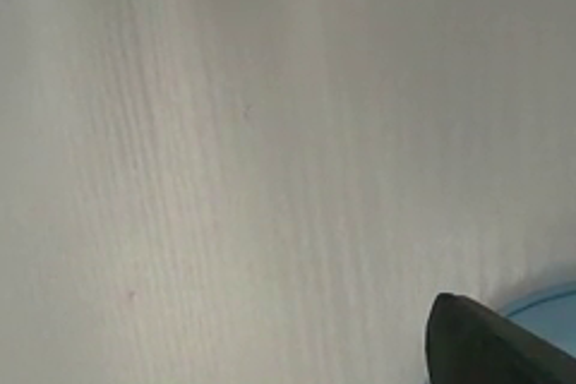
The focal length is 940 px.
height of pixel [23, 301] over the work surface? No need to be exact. around 0 cm
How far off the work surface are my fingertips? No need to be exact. around 11 cm
